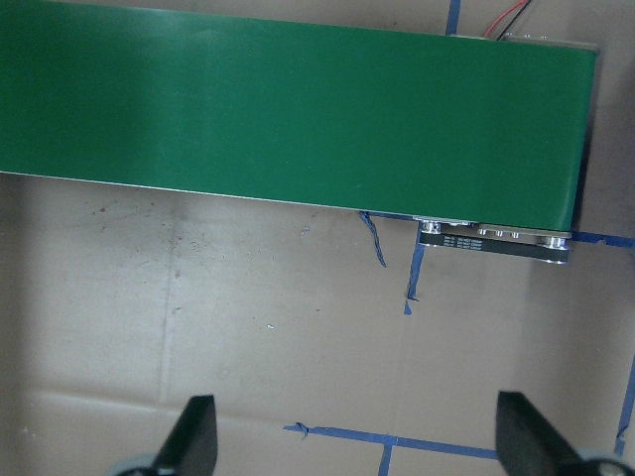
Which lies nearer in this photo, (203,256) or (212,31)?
(212,31)

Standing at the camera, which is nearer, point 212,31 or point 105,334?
point 212,31

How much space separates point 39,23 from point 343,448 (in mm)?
500

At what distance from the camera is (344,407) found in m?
0.489

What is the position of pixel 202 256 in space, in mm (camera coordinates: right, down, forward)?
(-121, 19, 480)

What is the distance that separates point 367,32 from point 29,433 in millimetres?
547

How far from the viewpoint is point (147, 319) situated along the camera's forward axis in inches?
19.29

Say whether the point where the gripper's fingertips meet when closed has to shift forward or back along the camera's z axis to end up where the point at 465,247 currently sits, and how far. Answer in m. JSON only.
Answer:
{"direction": "forward", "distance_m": 0.250}

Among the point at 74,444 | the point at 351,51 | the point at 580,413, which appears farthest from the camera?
the point at 74,444

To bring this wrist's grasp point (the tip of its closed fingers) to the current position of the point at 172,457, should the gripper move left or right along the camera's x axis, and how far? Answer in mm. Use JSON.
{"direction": "left", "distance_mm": 47}

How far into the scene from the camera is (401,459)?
49.2cm

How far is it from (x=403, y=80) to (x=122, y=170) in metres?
0.252

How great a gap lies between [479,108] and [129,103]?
29.6 cm

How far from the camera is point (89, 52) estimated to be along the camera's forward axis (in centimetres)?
39.3

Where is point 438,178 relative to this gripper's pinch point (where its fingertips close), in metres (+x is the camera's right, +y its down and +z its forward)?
(0.088, -0.108, 0.229)

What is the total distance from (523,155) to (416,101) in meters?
0.100

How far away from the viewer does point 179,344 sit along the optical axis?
0.491 m

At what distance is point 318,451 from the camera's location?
49.6 centimetres

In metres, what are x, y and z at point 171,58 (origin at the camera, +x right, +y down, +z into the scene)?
(-0.126, -0.152, 0.390)

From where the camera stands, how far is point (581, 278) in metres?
0.463

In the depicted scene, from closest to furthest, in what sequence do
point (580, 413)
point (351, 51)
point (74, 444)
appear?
point (351, 51) < point (580, 413) < point (74, 444)

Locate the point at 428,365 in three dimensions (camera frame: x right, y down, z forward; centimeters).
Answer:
(11.3, 13.3, 48.0)

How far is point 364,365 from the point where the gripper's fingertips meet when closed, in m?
0.334

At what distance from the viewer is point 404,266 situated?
0.471 m

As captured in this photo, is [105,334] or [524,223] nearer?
[524,223]

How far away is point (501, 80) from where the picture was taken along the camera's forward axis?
38.0 centimetres

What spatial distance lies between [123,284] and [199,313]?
0.087 meters
